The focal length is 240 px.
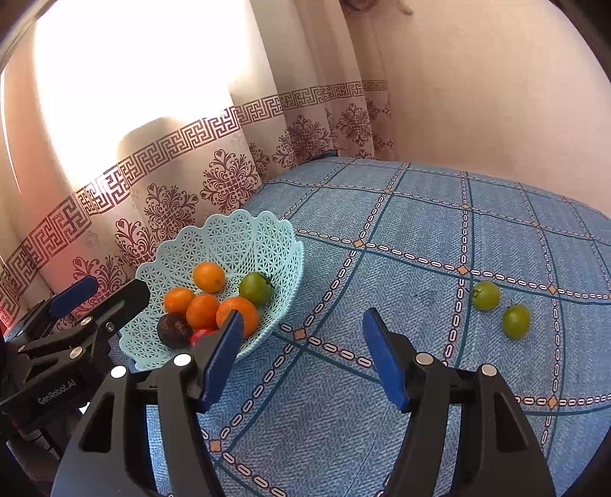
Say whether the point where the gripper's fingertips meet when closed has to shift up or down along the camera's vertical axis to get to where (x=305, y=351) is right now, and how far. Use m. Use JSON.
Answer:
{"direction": "down", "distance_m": 0.048}

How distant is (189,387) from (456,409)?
17.7cm

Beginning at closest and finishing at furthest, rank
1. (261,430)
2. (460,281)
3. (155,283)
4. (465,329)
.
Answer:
(261,430)
(465,329)
(460,281)
(155,283)

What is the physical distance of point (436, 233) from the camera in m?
0.26

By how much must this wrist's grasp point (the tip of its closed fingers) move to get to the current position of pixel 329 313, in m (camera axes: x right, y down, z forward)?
(0.024, 0.020, 0.084)

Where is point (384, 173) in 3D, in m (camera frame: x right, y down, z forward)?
(0.153, -0.148, 0.406)

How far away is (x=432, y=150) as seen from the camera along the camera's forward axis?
0.86 meters

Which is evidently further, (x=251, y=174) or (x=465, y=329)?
(x=251, y=174)

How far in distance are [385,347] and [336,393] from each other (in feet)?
0.33

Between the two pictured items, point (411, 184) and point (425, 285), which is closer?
point (425, 285)

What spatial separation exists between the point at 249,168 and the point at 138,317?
0.34 metres

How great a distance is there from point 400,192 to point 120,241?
0.43 m

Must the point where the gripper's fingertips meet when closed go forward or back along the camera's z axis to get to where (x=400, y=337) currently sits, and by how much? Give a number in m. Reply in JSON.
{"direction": "back", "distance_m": 0.041}

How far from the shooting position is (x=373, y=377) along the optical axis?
0.524ft

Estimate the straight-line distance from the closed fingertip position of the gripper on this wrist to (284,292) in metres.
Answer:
0.10

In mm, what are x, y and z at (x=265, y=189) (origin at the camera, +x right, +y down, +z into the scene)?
(-72, -124, 446)

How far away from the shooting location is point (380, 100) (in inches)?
32.14

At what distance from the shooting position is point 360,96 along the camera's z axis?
0.59 m

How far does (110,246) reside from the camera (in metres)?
0.24

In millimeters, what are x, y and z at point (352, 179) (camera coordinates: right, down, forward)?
(89, -131, 403)

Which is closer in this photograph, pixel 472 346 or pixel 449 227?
pixel 472 346

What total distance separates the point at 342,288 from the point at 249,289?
91 mm

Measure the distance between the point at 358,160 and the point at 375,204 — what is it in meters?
0.22

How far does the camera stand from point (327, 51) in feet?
1.62

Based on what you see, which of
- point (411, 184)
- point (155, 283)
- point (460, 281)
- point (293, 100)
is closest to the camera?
point (460, 281)

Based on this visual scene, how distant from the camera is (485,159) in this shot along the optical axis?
72.0 cm

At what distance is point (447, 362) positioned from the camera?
5.86 inches
